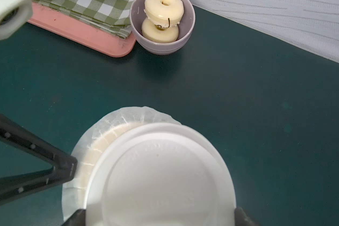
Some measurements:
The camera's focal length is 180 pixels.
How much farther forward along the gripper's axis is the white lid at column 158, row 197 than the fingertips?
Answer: 1.0 centimetres
